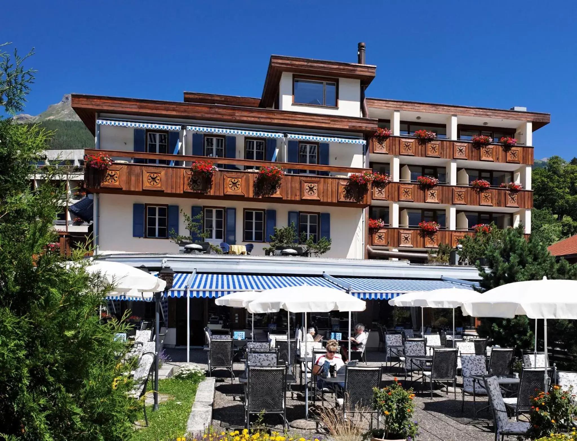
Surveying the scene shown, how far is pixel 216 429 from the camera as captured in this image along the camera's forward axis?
8938 mm

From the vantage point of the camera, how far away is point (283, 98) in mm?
27062

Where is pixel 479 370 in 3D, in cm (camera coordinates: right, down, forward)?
(364, 287, 1111)

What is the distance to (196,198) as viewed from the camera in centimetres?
2362

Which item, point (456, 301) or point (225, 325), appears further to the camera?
point (225, 325)

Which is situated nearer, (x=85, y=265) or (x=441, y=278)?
(x=85, y=265)

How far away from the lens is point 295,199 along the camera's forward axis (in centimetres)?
2419

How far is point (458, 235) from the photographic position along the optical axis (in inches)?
1272

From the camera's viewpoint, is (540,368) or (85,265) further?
(540,368)

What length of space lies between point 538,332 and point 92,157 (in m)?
16.6

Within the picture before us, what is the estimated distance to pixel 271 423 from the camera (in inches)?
385

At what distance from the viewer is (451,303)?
51.0 ft

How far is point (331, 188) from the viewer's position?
80.8 feet

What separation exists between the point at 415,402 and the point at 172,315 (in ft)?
38.0

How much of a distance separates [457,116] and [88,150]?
2181 cm

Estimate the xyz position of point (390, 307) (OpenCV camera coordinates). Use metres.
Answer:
(3.93, 3.38, 22.52)

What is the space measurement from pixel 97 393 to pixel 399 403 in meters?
4.20

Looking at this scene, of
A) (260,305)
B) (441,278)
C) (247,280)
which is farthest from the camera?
(441,278)

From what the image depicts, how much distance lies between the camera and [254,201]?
2416 centimetres

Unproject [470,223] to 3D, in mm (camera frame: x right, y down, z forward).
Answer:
(10859, 160, 34781)

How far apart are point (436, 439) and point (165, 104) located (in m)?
19.0

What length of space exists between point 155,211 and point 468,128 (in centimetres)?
2155

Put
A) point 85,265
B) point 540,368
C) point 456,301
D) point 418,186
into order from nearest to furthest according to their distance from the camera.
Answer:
point 85,265 < point 540,368 < point 456,301 < point 418,186
